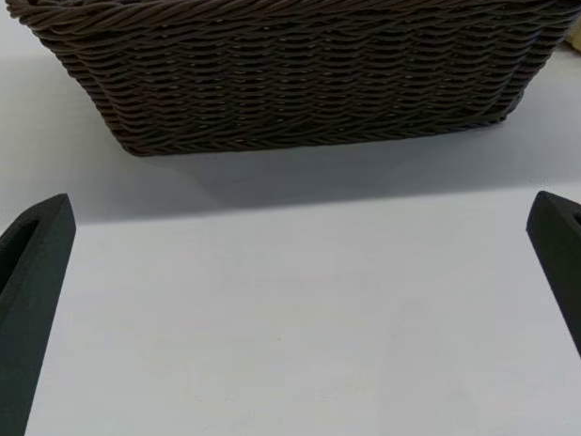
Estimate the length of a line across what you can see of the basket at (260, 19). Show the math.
Actual size ≈ 26.0 cm
Edges: (22, 23), (573, 23)
Size in pixels = 573 − 22 = 551 px
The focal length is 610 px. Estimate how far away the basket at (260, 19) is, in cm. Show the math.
Depth = focal length × actual size / size in pixels = 610 × 26.0 / 551 = 28.8 cm
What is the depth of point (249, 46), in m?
0.285
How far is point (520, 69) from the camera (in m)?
0.323
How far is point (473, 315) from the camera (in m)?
0.253
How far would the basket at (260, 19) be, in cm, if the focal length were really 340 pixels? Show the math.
Depth = focal length × actual size / size in pixels = 340 × 26.0 / 551 = 16.0 cm
